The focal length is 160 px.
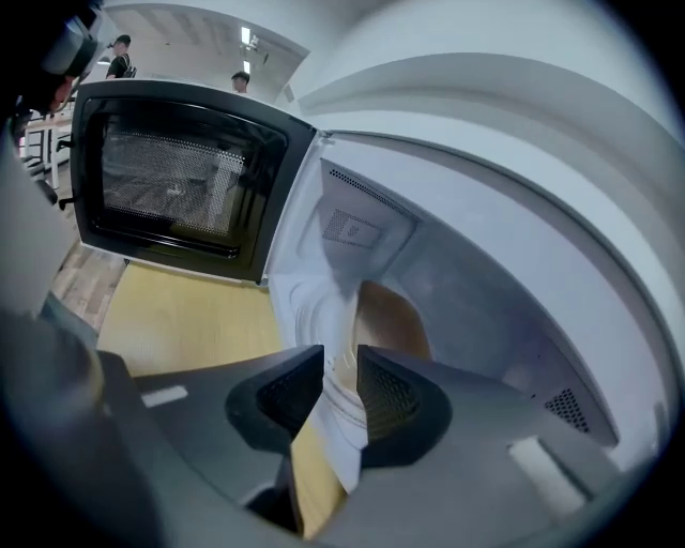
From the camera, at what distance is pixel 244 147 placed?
132mm

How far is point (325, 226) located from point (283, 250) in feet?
0.298

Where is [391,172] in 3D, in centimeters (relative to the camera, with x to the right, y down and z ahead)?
(2.8, -5.7, 8.3)

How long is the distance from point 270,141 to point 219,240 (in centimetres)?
14.9

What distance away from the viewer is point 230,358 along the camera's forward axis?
6.31 inches

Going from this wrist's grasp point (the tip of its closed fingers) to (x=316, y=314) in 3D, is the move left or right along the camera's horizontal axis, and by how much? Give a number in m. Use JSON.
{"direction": "left", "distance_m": 0.029}

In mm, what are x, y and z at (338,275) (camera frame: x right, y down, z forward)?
(-7, 10, 311)

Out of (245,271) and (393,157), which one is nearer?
(393,157)

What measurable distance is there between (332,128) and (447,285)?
324 millimetres

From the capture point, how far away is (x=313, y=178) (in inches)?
6.49

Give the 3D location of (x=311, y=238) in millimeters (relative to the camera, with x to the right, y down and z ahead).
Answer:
(-50, -53, 259)

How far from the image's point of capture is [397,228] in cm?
32.4

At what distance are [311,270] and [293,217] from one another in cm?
10.6

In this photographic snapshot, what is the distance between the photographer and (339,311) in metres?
0.243

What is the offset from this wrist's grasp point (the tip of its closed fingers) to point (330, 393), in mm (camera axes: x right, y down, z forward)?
(-6, 82, 45)

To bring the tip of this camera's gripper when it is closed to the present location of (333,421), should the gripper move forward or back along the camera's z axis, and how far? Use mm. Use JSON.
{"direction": "forward", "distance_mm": 27}

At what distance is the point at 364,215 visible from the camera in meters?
0.282

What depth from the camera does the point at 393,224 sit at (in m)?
0.314

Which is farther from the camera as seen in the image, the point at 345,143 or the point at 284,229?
the point at 284,229

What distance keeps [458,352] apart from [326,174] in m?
0.353

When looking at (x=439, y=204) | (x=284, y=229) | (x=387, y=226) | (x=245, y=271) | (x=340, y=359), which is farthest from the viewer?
(x=387, y=226)

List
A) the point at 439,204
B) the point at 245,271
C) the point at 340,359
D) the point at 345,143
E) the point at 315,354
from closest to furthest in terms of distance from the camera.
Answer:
the point at 439,204 → the point at 315,354 → the point at 345,143 → the point at 340,359 → the point at 245,271

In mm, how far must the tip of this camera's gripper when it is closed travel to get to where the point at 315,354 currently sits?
19

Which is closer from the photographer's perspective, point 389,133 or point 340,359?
point 389,133

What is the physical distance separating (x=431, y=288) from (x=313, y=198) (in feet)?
0.937

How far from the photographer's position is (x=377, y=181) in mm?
92

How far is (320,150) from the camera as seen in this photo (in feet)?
0.484
